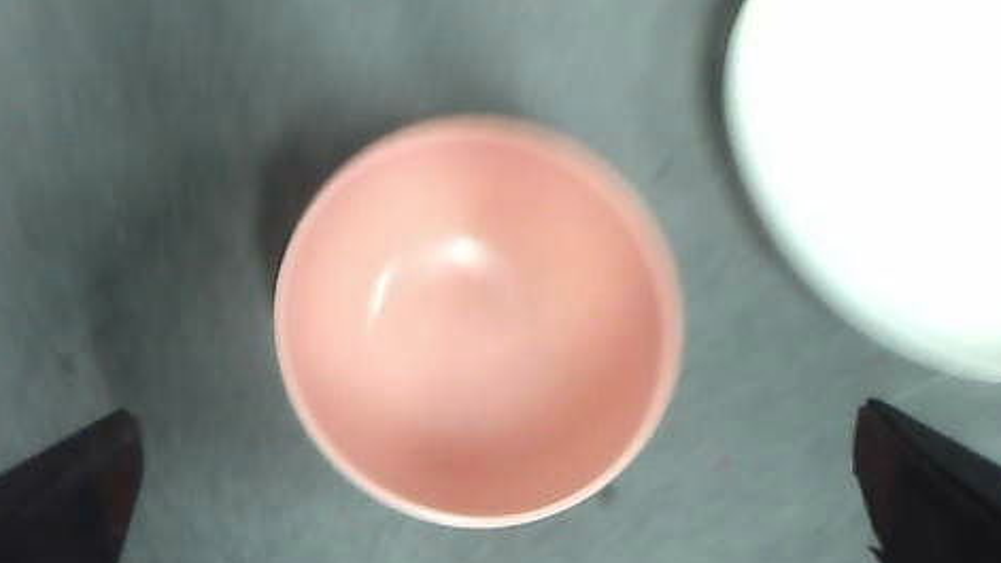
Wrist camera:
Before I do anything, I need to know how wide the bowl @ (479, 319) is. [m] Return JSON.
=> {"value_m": 0.123}
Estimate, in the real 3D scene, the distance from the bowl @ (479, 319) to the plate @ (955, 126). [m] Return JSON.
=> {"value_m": 0.217}
